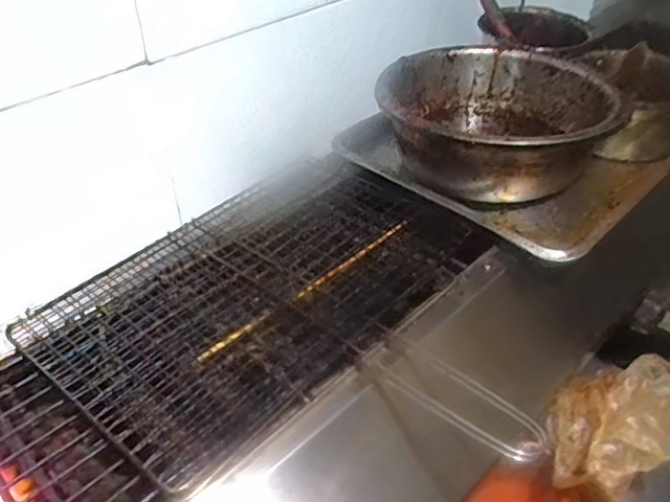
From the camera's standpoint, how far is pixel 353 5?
3.090 feet

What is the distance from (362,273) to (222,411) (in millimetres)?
195

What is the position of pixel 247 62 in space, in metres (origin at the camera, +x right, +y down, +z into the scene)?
(-0.134, -0.289, 0.910)

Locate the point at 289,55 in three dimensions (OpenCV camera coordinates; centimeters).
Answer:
(-7.0, -29.8, 90.8)

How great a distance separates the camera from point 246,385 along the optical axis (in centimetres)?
47.3

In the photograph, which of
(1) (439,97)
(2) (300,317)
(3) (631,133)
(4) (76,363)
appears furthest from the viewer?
(1) (439,97)

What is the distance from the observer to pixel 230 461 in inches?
17.31

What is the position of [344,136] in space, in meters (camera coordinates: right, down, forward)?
(0.013, -0.148, 0.767)

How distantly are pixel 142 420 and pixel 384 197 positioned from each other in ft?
1.164

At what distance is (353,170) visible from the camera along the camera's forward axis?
0.708 metres

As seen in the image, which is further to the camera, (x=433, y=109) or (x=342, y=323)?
(x=433, y=109)

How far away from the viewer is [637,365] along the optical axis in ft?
2.031

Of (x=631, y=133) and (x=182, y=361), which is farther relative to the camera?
(x=631, y=133)

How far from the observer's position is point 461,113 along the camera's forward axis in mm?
808

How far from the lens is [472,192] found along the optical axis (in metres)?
0.642

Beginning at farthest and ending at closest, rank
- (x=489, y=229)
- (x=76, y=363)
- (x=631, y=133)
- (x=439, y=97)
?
(x=439, y=97), (x=631, y=133), (x=489, y=229), (x=76, y=363)

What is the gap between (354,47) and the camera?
0.976 meters

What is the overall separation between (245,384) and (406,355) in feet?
0.452

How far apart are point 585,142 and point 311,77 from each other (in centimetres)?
45.2

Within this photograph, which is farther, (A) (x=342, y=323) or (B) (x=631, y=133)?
(B) (x=631, y=133)

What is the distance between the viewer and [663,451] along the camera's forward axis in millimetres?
593

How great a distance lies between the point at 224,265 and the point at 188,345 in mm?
105

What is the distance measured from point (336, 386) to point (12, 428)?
9.99 inches
